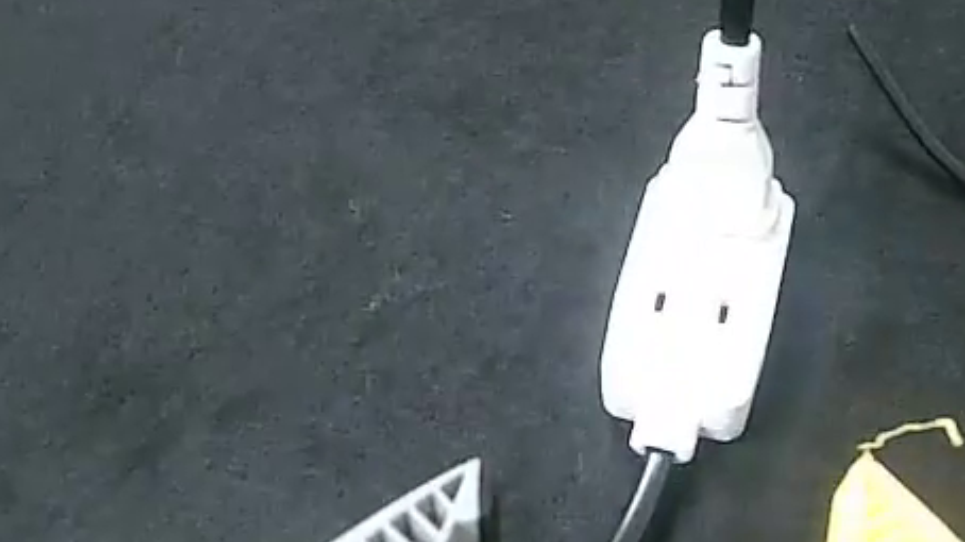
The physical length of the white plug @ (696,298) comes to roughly 72 mm.
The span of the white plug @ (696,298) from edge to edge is 28 mm.
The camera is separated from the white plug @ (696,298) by 175 mm.
